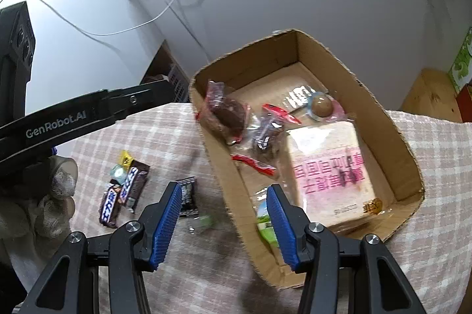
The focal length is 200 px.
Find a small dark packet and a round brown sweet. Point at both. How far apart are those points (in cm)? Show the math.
Small dark packet: at (188, 195), depth ≈ 24.3 cm
Round brown sweet: at (321, 106), depth ≈ 22.5 cm
Difference in the image plane ≈ 19.7 cm
Depth difference = 24.3 - 22.5 = 1.8 cm
Distance = sqrt(difference in the image plane^2 + depth difference^2) = sqrt(19.7^2 + 1.8^2) = 19.8 cm
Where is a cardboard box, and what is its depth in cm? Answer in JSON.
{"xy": [382, 113], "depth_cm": 15.3}
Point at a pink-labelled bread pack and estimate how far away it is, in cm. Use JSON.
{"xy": [330, 172], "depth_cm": 16.9}
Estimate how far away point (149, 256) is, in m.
0.06
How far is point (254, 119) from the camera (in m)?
0.26
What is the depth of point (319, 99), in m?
0.23
